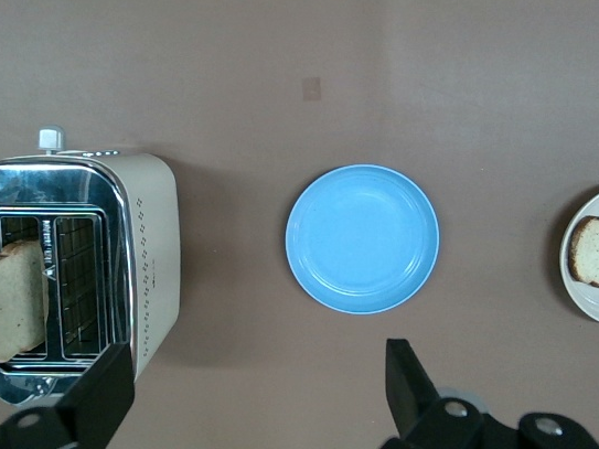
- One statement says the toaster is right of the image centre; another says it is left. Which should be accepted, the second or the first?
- The second
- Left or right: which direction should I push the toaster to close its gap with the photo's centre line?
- Right
